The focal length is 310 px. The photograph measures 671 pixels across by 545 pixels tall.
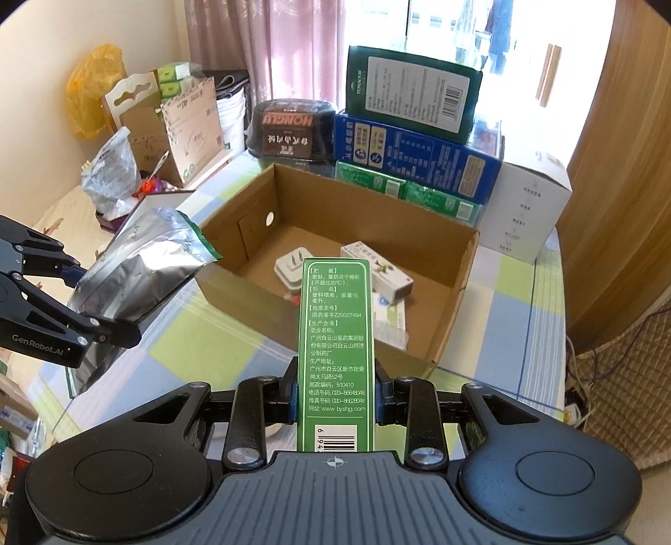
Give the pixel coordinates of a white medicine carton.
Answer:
(378, 273)

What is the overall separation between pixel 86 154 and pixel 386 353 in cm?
169.7

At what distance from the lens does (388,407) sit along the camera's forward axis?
94mm

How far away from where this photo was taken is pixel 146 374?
367 millimetres

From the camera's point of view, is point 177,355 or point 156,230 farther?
point 177,355

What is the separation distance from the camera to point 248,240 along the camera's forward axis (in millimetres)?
466

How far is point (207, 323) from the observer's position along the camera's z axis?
0.421 metres

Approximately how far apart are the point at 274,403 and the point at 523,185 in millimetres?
480

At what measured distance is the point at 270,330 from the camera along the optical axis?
15.21 inches

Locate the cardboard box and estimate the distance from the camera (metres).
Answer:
(457, 302), 0.297 metres

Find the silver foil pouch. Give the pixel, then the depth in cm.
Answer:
(139,277), 16.8 cm

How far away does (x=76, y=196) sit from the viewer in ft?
3.564

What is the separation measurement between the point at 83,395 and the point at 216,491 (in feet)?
1.531

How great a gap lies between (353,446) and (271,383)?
34 millimetres

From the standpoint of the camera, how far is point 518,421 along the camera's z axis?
6.8cm

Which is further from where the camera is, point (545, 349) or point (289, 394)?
point (545, 349)

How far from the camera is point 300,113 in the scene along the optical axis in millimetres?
484

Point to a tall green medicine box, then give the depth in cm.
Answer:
[336,336], 11.0 cm

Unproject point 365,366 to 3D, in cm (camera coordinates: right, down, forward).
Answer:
(1.0, 2.7, 10.5)

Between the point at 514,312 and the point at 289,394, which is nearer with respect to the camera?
the point at 289,394

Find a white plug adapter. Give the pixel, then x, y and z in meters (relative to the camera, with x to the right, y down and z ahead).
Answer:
(289, 271), at (-0.065, -0.026, 0.447)

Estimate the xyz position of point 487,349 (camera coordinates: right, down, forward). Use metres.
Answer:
(0.217, 0.085, 0.401)
